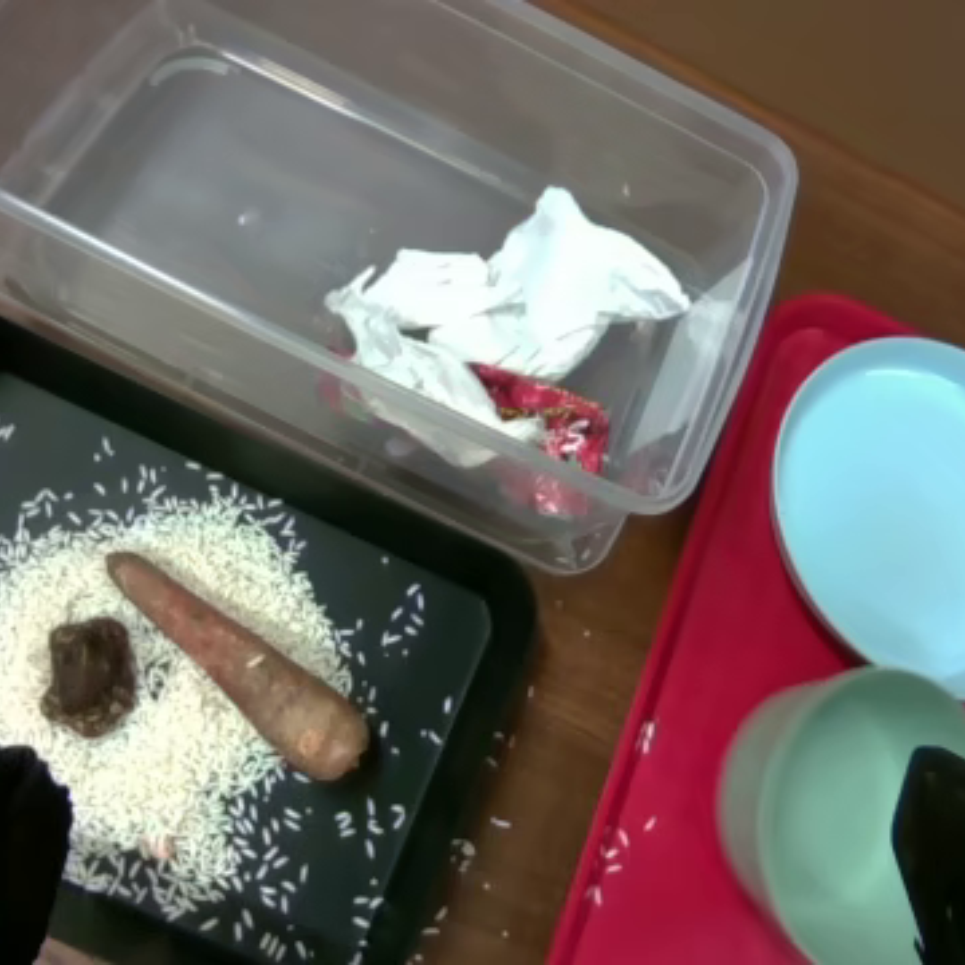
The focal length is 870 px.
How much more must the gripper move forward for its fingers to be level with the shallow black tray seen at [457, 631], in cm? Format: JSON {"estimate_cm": 24.0}
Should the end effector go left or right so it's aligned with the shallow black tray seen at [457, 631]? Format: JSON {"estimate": "left"}
